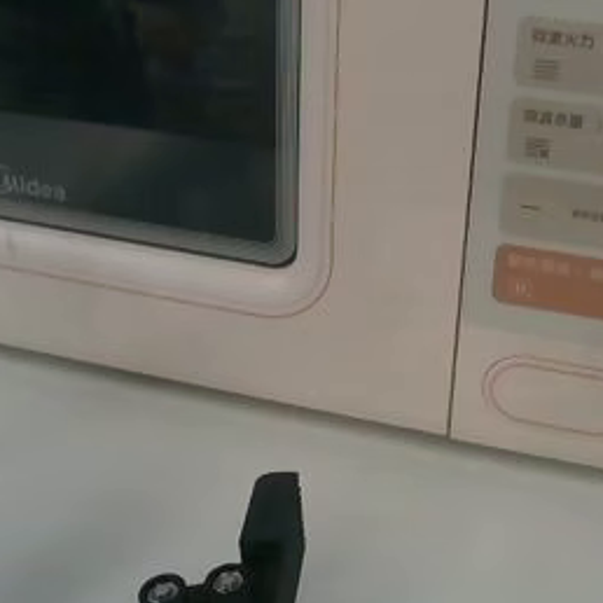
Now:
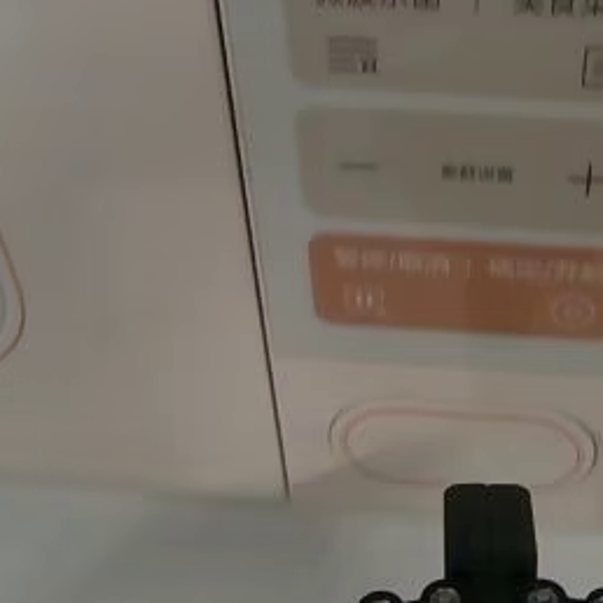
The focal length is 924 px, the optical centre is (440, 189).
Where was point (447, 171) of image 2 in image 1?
[575, 214]
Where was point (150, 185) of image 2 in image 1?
[419, 209]
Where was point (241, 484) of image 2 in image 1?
[420, 420]
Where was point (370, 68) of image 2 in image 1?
[544, 155]
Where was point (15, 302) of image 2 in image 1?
[323, 275]
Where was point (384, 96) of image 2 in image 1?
[549, 170]
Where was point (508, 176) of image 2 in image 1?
out of view
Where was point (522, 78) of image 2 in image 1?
out of view
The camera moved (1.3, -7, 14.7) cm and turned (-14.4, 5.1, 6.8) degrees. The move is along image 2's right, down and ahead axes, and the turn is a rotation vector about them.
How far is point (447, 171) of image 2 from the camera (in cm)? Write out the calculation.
Same point in image 1: (575, 214)
Lens distortion: small
Without the rotation = (575, 214) rotated by (14.4, -5.1, -6.8) degrees = (482, -32)
Parallax in y = -32 - 171 = -203 px
Pixels from centre = -32 - 189 = -221 px
Depth = (focal length * move down - pixels from centre * move ahead) / parallax = (924 * (-7) - (-221) * 14.7) / (-203) = (-6468 - (-3248.7)) / (-203) = -3219.3 / (-203) = 15.9 cm
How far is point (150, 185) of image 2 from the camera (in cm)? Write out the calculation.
Same point in image 1: (419, 209)
Lens distortion: small
Without the rotation = (419, 209) rotated by (14.4, -5.1, -6.8) degrees = (323, -20)
Parallax in y = -20 - 185 = -205 px
Pixels from centre = -20 - 189 = -209 px
Depth = (focal length * move down - pixels from centre * move ahead) / parallax = (924 * (-7) - (-209) * 14.7) / (-205) = (-6468 - (-3072.3)) / (-205) = -3395.7 / (-205) = 16.6 cm
